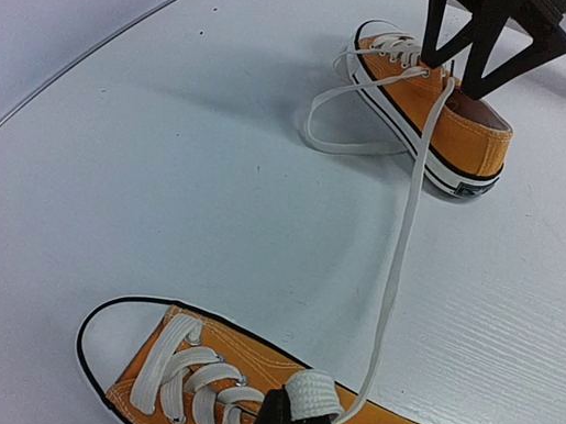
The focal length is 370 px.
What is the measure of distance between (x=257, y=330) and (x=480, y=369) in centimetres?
15.0

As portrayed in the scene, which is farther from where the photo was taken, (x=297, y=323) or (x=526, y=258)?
(x=526, y=258)

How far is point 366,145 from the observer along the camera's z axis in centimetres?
32.1

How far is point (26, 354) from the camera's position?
214mm

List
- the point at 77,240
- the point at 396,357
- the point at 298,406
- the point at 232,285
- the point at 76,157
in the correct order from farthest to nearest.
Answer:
the point at 76,157 → the point at 77,240 → the point at 232,285 → the point at 396,357 → the point at 298,406

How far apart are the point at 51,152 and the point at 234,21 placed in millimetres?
300

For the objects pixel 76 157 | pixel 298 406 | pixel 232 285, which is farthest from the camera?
pixel 76 157

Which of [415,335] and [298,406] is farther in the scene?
[415,335]

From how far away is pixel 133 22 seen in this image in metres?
0.519

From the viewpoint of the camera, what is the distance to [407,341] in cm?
22.2

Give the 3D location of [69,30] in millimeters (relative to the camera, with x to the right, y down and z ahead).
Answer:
(-310, -261, 437)

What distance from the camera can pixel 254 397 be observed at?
15.9 centimetres

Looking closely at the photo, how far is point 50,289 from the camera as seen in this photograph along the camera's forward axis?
24.5 cm

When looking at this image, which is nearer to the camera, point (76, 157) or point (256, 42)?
point (76, 157)

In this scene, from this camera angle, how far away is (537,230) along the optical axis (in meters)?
0.267

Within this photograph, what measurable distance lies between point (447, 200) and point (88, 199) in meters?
0.303

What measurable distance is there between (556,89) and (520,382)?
40.3cm

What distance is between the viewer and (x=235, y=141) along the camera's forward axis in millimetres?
329

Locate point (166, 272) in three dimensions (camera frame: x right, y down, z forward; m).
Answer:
(-0.082, 0.043, 0.254)

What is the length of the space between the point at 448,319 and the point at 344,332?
0.239ft

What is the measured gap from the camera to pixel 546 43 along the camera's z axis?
0.562 ft

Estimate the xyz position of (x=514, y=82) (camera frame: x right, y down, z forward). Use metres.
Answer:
(0.294, -0.165, 0.394)

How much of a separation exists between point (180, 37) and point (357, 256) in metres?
0.374
